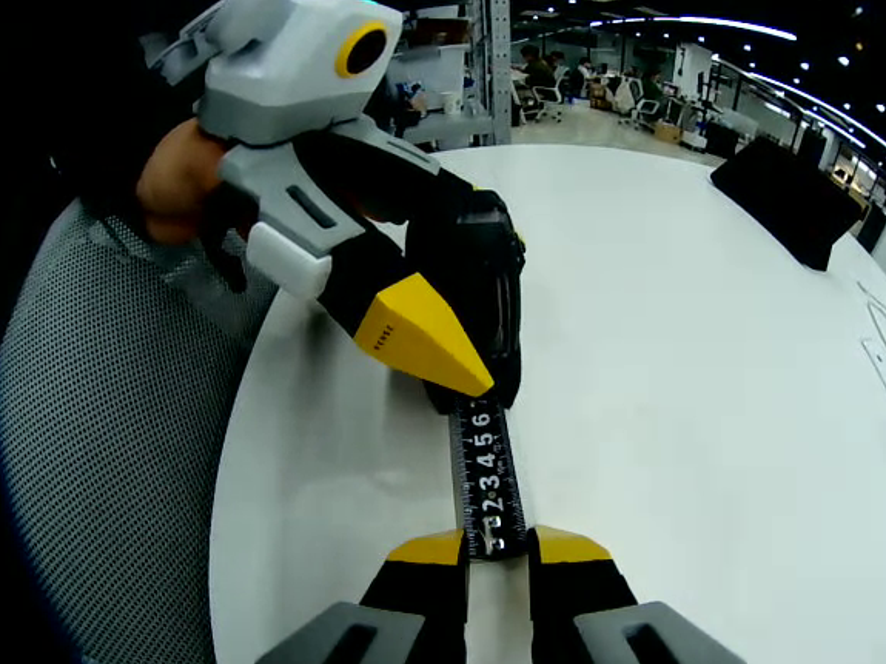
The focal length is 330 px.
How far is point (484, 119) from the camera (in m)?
0.70
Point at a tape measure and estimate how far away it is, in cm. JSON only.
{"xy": [484, 476], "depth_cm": 12.6}
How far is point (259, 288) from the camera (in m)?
0.23
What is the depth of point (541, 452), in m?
0.14
